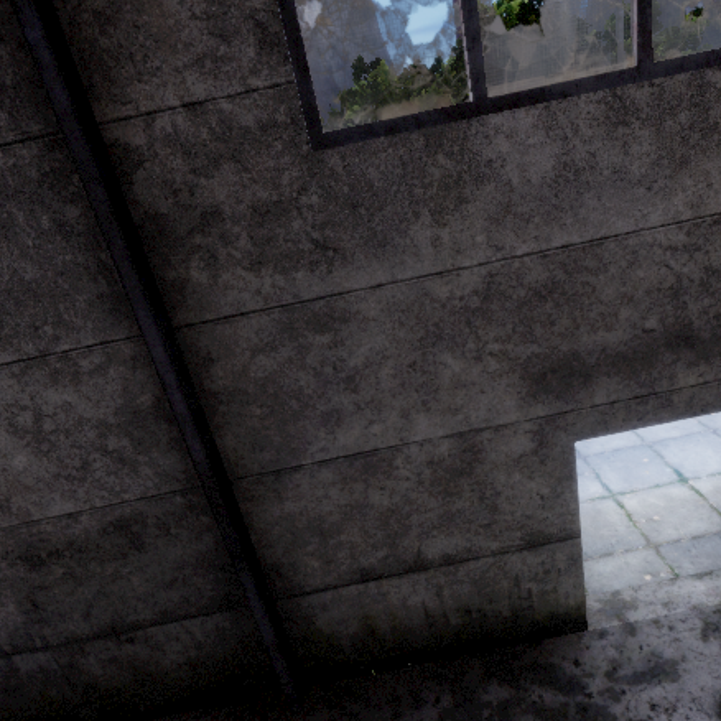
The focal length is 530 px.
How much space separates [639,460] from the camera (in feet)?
24.5

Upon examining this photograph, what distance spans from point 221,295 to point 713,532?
6.11 meters

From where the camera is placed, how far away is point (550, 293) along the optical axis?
3.86 m

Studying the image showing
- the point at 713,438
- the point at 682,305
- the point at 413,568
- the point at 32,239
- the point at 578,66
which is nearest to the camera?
the point at 32,239

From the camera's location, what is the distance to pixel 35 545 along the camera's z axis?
14.9ft

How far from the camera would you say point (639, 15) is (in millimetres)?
3295

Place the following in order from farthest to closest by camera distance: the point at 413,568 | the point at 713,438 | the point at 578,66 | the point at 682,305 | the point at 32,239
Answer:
the point at 578,66
the point at 713,438
the point at 413,568
the point at 682,305
the point at 32,239

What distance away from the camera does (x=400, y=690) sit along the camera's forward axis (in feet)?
16.3

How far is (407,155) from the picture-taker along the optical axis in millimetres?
3510

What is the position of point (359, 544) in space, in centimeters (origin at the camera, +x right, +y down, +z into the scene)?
(0, 163, 463)

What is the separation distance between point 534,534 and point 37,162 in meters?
4.74

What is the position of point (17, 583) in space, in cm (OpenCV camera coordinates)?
(-295, 194, 468)

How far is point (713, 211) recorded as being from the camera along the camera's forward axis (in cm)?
367

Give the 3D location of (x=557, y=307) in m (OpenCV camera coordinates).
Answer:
(1.49, -0.40, 3.90)

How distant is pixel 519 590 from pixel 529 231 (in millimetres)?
3322

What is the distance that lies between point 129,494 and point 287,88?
331 centimetres

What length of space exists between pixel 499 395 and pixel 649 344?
48.4 inches

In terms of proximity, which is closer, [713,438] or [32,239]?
[32,239]

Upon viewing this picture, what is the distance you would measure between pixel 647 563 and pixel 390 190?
5.11m

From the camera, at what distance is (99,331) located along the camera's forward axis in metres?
3.90

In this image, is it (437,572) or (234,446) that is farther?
(437,572)

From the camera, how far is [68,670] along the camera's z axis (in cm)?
506

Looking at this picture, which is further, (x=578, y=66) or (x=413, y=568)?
(x=578, y=66)
